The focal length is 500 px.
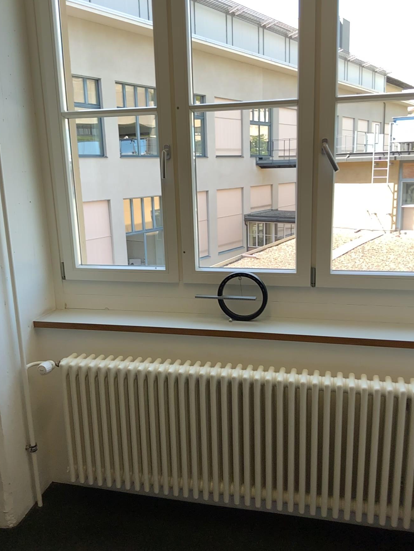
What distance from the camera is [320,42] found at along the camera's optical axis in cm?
195

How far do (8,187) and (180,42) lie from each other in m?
0.94

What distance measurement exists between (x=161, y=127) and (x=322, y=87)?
0.69 m

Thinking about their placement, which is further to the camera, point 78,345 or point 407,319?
point 78,345

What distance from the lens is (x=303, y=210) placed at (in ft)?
7.00

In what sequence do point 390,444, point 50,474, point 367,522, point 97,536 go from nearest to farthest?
point 390,444, point 367,522, point 97,536, point 50,474

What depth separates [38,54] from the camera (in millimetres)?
2351

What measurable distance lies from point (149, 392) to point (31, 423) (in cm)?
66

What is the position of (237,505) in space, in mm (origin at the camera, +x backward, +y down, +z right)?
(-2300, 1052, 138)

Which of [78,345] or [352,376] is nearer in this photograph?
[352,376]

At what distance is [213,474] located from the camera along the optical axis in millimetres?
2198

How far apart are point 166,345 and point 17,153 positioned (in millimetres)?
1058

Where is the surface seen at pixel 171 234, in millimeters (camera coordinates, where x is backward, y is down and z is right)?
(-2286, -188, -163)

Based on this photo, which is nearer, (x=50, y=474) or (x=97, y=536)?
(x=97, y=536)

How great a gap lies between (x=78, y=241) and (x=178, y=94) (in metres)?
1.00

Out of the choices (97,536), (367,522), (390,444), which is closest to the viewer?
(390,444)

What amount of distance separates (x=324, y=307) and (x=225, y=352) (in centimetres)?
49

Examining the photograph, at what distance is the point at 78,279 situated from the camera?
2509 millimetres

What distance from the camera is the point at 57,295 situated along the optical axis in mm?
2532

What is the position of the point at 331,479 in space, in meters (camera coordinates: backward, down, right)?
(-2.11, 0.86, 0.52)

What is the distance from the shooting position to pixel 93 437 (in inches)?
90.1

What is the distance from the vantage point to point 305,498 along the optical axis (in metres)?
2.09

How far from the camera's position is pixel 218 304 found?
2.38m
